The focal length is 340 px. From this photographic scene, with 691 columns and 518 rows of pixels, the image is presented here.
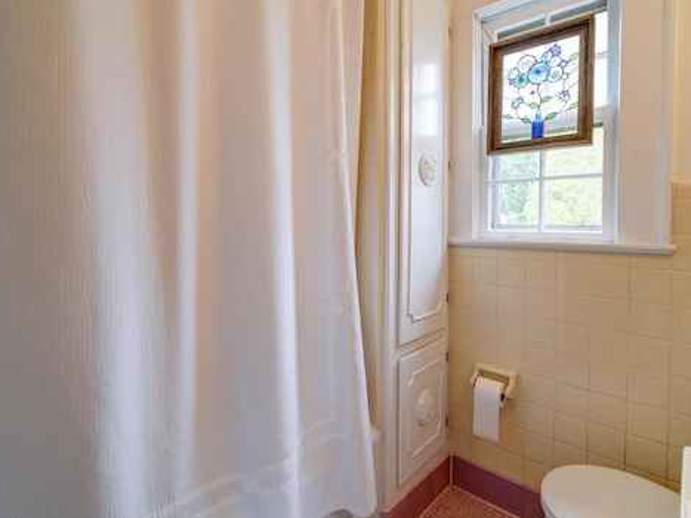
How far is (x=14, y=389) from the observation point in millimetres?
663

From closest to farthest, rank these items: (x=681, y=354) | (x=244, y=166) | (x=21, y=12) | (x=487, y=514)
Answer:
(x=21, y=12)
(x=244, y=166)
(x=681, y=354)
(x=487, y=514)

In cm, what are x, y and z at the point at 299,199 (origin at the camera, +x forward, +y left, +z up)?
(106, 14, 19)

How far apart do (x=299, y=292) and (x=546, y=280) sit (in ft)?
3.17

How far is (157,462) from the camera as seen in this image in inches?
32.0

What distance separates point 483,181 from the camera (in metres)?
1.49

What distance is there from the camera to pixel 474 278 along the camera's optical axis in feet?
4.94

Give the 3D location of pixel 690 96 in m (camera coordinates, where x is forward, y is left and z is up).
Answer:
(0.97, -1.10, 0.52)

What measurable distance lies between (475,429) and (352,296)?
0.86m

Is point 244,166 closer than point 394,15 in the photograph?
Yes

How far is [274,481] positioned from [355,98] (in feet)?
3.82

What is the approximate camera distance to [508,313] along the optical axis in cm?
142

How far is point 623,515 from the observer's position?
0.99 metres

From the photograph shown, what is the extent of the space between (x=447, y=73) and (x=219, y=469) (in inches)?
65.6

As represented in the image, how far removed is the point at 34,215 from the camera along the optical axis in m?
0.65

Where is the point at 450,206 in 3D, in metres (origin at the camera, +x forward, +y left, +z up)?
(1.54, -0.50, 0.25)

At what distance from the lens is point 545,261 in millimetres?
1302

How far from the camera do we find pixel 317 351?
112 cm

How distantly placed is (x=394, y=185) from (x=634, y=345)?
1008 mm

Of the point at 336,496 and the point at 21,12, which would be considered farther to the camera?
the point at 336,496

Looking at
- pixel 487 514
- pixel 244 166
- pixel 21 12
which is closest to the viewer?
pixel 21 12

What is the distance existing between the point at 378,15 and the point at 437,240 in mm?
912

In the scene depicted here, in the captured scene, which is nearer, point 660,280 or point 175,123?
point 175,123
